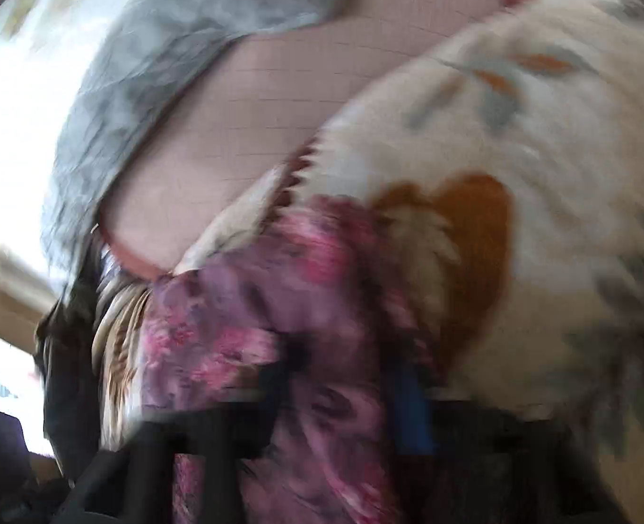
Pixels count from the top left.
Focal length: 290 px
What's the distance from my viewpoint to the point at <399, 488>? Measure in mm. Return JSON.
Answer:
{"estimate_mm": 84}
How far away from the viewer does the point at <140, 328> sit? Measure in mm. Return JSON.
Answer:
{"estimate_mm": 392}
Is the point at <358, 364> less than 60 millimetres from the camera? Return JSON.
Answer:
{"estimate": false}
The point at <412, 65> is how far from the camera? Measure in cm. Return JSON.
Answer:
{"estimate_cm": 22.5}
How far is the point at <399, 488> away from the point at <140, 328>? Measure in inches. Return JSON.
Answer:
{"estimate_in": 17.5}
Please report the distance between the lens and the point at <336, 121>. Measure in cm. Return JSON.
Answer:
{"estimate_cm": 25.8}
